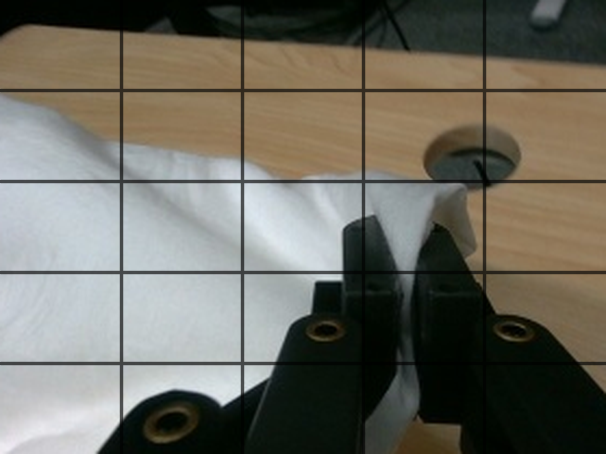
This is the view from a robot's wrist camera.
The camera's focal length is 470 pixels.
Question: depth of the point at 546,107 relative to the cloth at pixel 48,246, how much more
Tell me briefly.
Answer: Around 79 mm, I think.

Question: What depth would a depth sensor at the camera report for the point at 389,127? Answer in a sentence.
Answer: The camera is 280 mm from the point at 389,127.

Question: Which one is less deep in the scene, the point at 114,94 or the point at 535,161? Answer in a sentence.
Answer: The point at 535,161 is closer.

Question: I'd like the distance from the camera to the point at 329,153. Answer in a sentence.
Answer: It's roughly 281 mm from the lens.

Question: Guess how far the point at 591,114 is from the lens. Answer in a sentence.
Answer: It's about 238 mm away.

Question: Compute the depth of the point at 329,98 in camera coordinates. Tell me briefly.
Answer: Around 315 mm.

